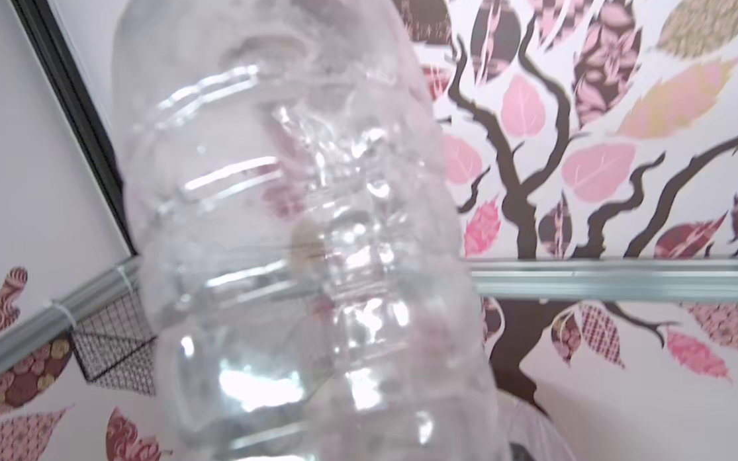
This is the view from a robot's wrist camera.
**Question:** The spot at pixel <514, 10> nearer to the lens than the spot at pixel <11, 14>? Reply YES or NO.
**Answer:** YES

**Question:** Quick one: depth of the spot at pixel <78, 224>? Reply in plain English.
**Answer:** As far as I can tell, the spot at pixel <78, 224> is 689 millimeters from the camera.

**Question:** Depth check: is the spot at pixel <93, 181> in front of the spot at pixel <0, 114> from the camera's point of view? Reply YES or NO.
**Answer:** NO

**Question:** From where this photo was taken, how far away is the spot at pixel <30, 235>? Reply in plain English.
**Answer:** In this image, the depth of the spot at pixel <30, 235> is roughly 636 millimeters.

